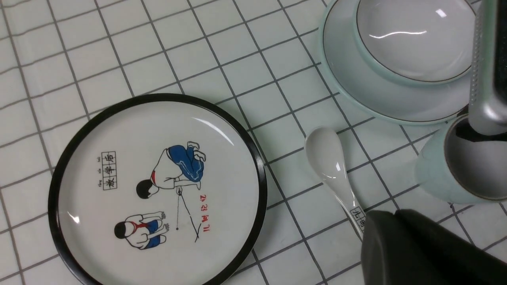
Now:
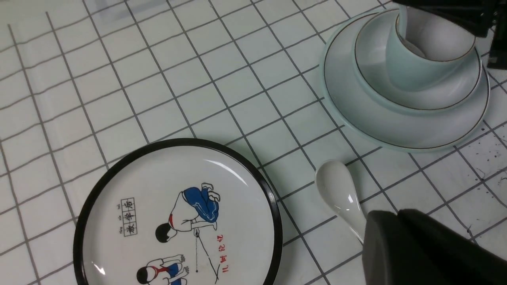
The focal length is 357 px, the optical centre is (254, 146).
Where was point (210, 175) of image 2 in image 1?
[197, 134]
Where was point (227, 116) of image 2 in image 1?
[219, 74]
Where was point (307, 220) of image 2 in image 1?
[293, 185]
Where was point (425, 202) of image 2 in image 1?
[413, 176]
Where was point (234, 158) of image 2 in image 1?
[223, 118]
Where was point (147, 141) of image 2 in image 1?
[132, 94]
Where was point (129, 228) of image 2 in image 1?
[108, 182]
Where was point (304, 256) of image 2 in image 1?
[286, 220]
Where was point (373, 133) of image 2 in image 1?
[367, 103]
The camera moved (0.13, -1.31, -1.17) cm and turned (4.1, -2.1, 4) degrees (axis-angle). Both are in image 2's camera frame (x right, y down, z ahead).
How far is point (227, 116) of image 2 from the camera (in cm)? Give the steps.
Same point in image 1: (219, 74)
Lens distortion: small
Without the rotation = (219, 74) rotated by (-4.1, 2.1, -4) degrees = (229, 103)
Disparity in y = 103 − 116 = -13 px
Pixels from centre = 103 − 146 = -43 px
Depth = (focal length × move down − pixels from centre × move ahead) / disparity = (357 × (-1.31) − (-43) × (-1.17)) / (-13) = (-467.67 − 50.31) / (-13) = -517.98 / (-13) = 39.8 cm
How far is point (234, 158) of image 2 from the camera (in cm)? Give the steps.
Same point in image 1: (223, 118)
Lens distortion: small
Without the rotation = (223, 118) rotated by (-4.1, 2.1, -4) degrees = (235, 145)
Disparity in y = 145 − 158 = -13 px
Pixels from centre = 145 − 146 = -1 px
Depth = (focal length × move down − pixels from centre × move ahead) / disparity = (357 × (-1.31) − (-1) × (-1.17)) / (-13) = (-467.67 − 1.17) / (-13) = -468.84 / (-13) = 36.1 cm
